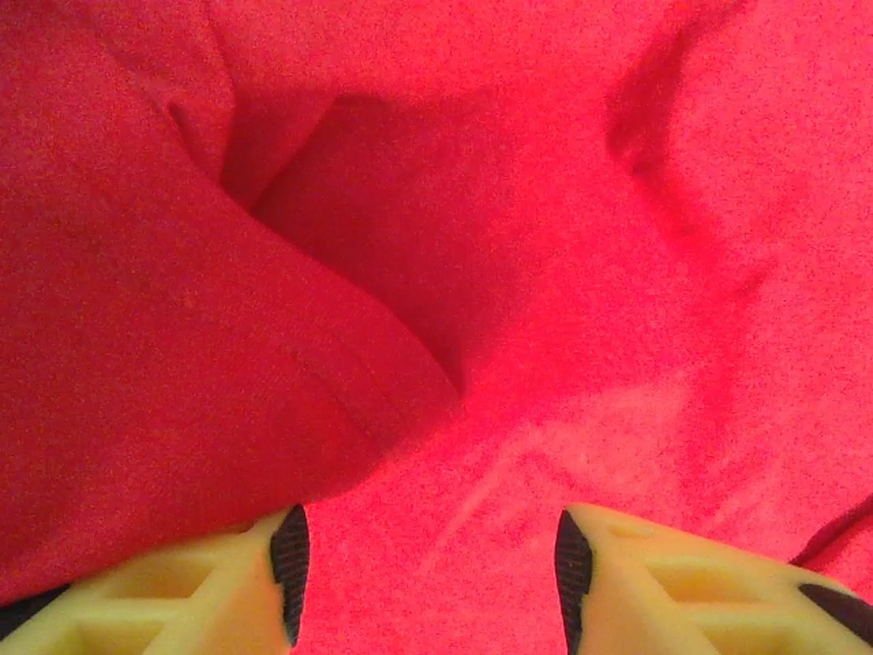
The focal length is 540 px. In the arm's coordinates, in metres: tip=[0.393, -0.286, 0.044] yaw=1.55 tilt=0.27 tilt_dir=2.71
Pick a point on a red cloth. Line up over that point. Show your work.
Red cloth: pixel (317, 259)
Spot straight below the gripper: (419, 467)
Gap right in the picture ≈ -0.020 m
Gap up in the picture ≈ 0.046 m
Picture right, in the arm's axes = (cos(yaw), sin(yaw)) = (cos(1.55), sin(1.55)) = (0.021, 1.000)
Picture up, in the arm's axes = (-sin(yaw), cos(yaw)) = (-1.000, 0.021)
Move = gap right × picture right + gap up × picture up = -0.020 × (0.021, 1.000) + 0.046 × (-1.000, 0.021) = (-0.046, -0.019) m
New position = tip + move = (0.393, -0.286) + (-0.046, -0.019) = (0.347, -0.305) m
Length of the move = √((-0.046)² + (-0.019)²) = 0.050 m
Lined up before the move (within 0.02 m)? 0.050 ≥ 0.02, so no
